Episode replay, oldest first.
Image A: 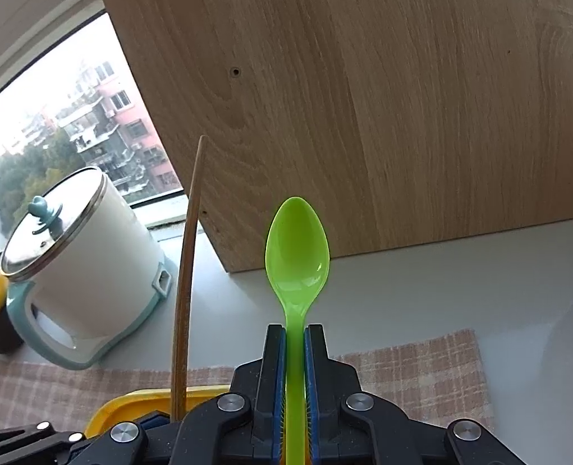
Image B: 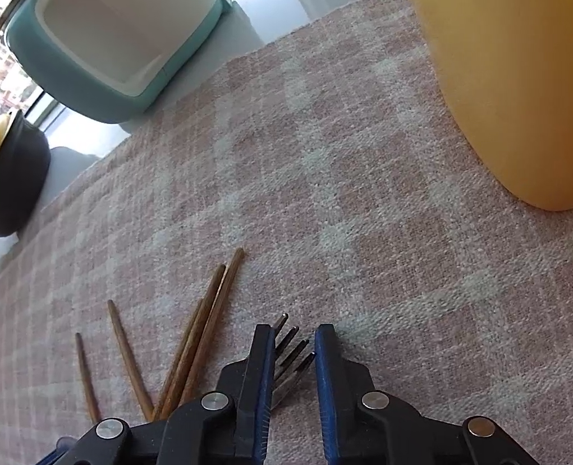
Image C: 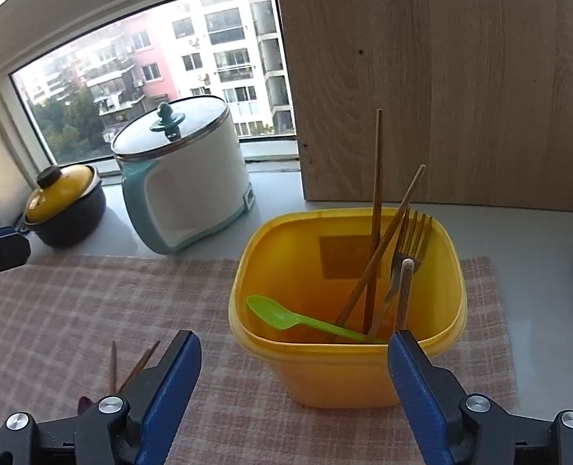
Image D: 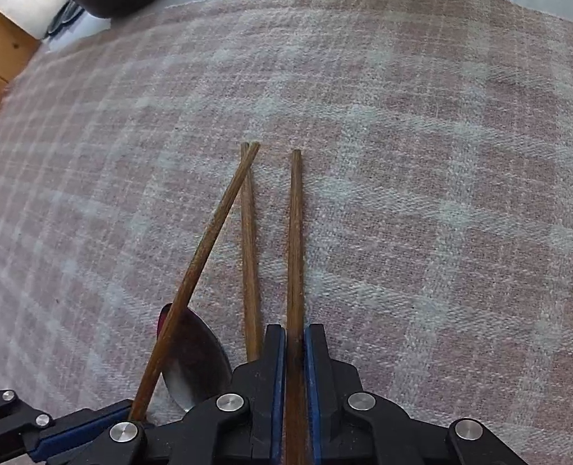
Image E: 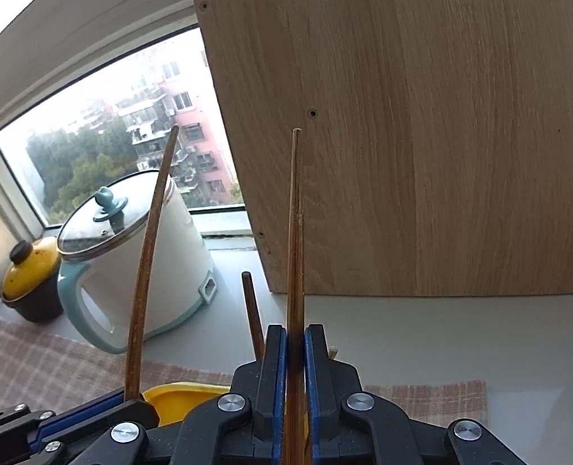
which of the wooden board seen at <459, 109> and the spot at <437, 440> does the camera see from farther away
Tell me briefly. The wooden board seen at <459, 109> lies farther out.
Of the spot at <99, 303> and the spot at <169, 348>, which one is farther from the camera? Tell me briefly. The spot at <169, 348> is more distant.
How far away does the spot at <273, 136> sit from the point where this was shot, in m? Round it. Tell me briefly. About 0.31 metres.
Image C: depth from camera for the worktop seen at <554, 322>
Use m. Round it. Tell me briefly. The worktop seen at <554, 322> sits about 0.28 metres away.
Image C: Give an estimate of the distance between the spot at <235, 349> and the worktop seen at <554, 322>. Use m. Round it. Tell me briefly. It comes to 0.35 metres.
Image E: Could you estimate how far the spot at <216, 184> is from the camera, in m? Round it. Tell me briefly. 0.53 metres from the camera.
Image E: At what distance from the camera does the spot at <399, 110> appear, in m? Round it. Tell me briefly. 0.27 metres.
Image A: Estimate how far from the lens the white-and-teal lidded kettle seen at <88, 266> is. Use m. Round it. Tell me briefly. That's 0.30 metres.
